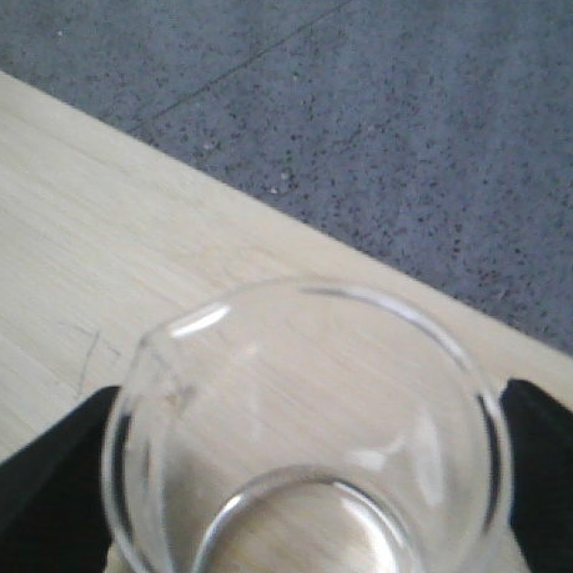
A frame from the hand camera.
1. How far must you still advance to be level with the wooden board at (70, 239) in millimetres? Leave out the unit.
77
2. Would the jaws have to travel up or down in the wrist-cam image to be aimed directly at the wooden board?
up
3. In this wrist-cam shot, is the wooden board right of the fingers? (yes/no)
no
